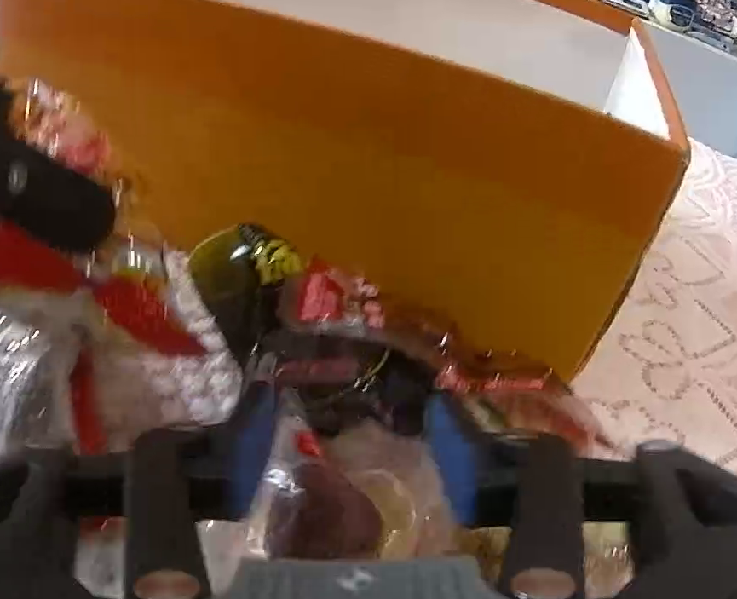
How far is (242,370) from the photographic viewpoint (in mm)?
233

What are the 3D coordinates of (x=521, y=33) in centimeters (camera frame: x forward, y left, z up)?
(36.4, -9.6, 16.3)

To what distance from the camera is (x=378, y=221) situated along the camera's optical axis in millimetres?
232

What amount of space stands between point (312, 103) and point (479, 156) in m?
0.06

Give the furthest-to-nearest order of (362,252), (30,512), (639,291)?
1. (639,291)
2. (362,252)
3. (30,512)

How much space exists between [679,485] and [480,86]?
0.473ft

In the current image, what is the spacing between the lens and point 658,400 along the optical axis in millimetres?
265

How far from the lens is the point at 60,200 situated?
0.11 metres

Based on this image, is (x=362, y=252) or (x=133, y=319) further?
(x=362, y=252)

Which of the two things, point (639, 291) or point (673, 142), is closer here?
point (673, 142)

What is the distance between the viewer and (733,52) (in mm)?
1407

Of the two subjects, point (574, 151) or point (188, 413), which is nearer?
point (574, 151)

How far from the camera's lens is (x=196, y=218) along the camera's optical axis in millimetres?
261

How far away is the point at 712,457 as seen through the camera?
0.799ft

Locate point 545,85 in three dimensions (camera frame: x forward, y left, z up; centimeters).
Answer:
(38.0, -11.3, 13.4)

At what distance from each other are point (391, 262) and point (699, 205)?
30.0cm

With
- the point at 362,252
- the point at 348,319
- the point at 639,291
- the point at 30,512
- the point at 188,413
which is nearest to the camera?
the point at 30,512

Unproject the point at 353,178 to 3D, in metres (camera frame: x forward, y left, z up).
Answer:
(0.224, 0.005, 0.043)

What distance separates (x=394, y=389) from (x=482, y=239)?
0.07 meters

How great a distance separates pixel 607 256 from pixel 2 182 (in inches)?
7.31

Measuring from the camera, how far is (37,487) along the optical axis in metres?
0.07

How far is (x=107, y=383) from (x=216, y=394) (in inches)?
1.58

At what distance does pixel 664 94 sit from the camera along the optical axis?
24.2 centimetres
